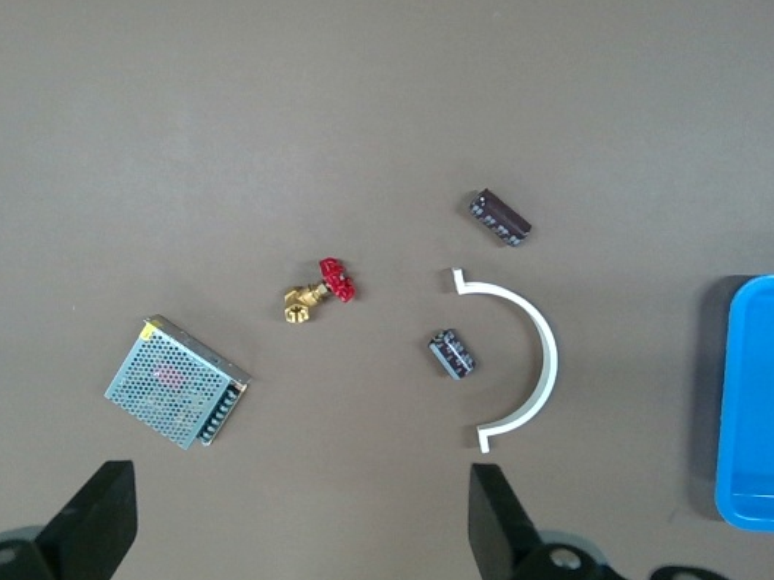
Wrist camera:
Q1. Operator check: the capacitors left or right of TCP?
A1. right

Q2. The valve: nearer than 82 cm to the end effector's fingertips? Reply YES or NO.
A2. YES

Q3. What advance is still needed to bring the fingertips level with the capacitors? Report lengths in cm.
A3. 42.4 cm

